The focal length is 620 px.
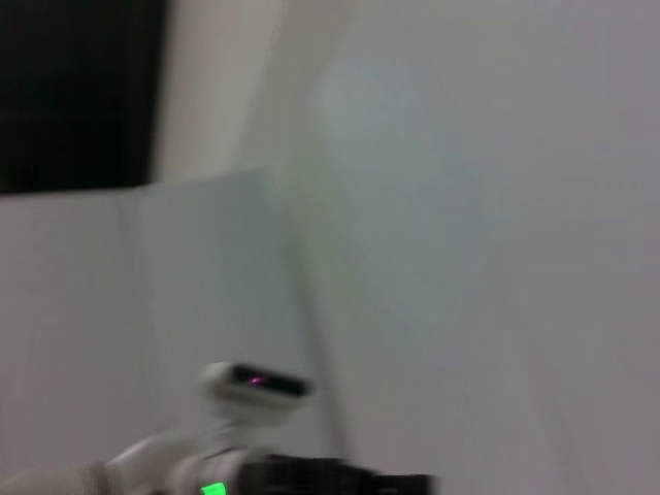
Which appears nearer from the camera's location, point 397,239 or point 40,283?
point 397,239

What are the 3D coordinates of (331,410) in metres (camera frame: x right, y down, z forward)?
(-0.011, 0.338, 1.307)

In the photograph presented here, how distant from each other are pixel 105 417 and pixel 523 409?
3.295 ft

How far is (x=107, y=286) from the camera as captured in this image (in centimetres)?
151.6

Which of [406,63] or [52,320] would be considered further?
[52,320]

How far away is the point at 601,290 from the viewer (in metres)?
0.61

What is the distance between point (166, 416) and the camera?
1.37 m

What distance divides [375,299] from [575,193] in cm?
47.0

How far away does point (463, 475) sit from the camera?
882 millimetres

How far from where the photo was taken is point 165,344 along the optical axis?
1417 mm

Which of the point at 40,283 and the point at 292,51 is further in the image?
the point at 40,283

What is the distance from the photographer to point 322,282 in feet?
4.01

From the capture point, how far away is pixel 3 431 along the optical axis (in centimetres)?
135.0

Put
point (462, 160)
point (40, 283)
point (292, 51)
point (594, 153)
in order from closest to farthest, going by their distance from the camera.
point (594, 153) < point (462, 160) < point (292, 51) < point (40, 283)

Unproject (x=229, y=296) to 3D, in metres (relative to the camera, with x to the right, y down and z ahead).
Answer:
(-0.252, 0.111, 1.465)

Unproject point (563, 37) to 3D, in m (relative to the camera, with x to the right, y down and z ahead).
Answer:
(0.214, -0.200, 0.596)

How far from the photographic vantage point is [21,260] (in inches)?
58.98

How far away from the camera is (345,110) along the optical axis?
1001mm

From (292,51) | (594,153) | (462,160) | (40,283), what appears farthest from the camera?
(40,283)

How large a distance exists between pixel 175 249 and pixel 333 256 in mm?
514

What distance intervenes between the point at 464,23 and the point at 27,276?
3.971 ft

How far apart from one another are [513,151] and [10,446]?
1.23 metres

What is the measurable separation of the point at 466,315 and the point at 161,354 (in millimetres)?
833
